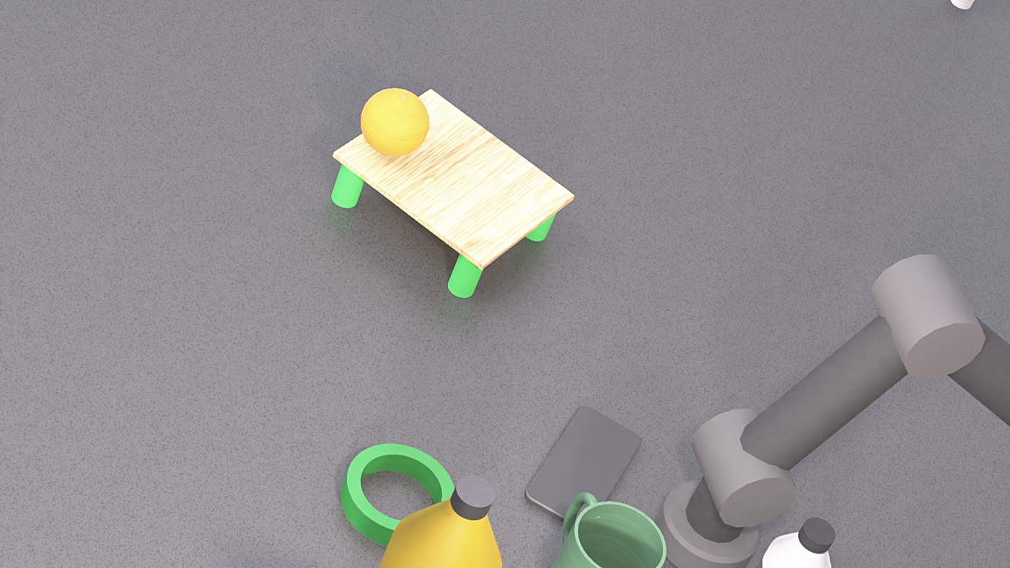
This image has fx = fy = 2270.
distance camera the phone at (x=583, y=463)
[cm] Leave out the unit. 214
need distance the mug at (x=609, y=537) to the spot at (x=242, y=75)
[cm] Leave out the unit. 69
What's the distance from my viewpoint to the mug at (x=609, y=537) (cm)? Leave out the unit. 201
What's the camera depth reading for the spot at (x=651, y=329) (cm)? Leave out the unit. 231
